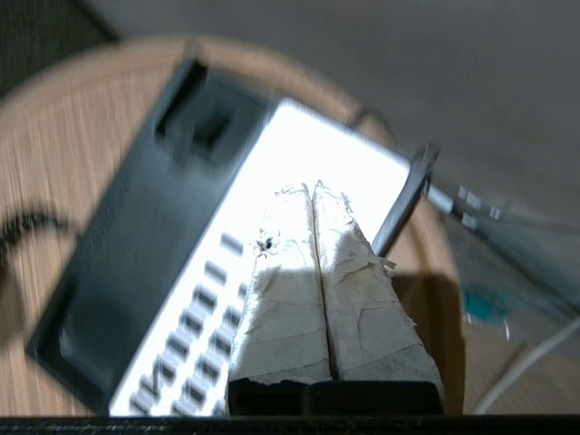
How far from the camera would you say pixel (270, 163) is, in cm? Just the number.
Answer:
19.3
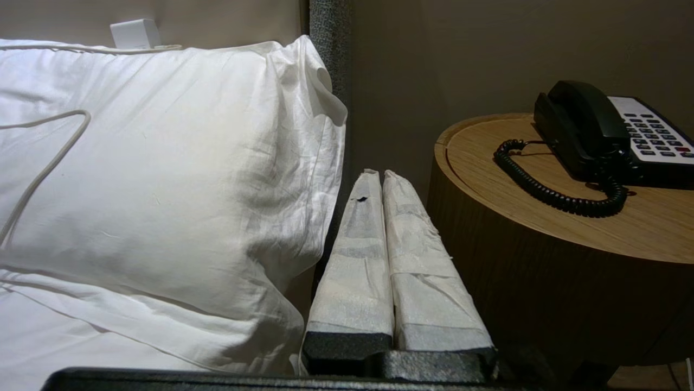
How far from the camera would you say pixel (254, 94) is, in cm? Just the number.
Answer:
40.0
